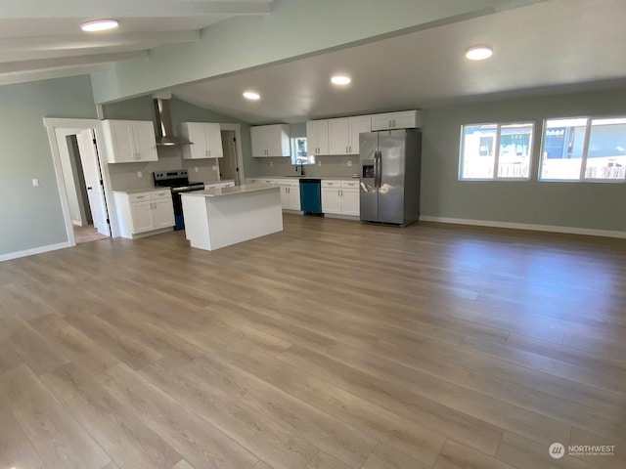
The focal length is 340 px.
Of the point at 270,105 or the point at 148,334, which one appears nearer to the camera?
the point at 148,334

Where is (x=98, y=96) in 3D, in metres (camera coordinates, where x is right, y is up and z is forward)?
(-3.71, 2.39, 5.93)

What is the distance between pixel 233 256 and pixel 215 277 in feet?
2.78

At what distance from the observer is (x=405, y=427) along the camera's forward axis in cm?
189

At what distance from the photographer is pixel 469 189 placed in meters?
6.63

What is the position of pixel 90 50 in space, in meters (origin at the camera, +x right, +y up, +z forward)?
(-2.49, 2.06, 3.84)

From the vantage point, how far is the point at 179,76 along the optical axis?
13.5 ft

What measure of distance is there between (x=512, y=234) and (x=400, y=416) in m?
5.02

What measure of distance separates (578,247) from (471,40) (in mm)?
3378

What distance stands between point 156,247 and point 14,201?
87.1 inches

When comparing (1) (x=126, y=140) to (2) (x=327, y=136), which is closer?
(1) (x=126, y=140)

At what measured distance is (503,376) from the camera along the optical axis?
2268mm

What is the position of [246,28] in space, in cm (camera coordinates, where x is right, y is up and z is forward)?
(-64, 198, 330)

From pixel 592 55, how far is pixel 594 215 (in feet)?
9.22

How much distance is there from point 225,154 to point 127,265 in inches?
196

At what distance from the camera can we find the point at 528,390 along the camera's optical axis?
7.00ft

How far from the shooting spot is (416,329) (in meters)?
2.89

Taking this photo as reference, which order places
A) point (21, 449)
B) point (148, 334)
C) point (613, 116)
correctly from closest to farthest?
point (21, 449) < point (148, 334) < point (613, 116)

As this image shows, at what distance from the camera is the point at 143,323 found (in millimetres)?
3150

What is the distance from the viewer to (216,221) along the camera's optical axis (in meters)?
5.42

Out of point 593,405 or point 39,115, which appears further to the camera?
point 39,115

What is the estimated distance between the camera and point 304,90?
5898 mm

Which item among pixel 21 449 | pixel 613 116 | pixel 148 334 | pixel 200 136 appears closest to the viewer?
pixel 21 449
